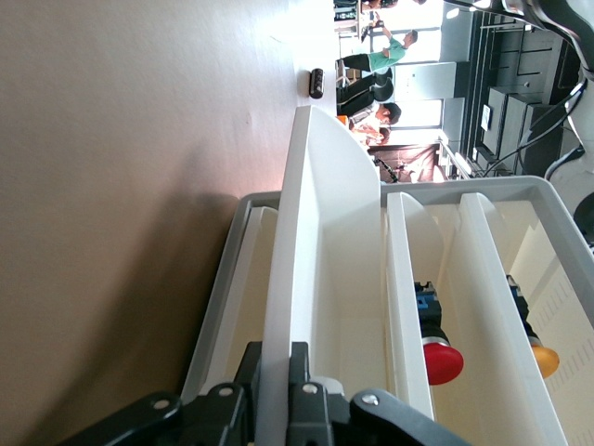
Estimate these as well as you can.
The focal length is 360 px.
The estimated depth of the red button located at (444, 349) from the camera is 24 cm.
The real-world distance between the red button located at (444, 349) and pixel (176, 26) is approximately 29 cm.
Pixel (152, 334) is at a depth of 22 cm.
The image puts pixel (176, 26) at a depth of 25 cm.
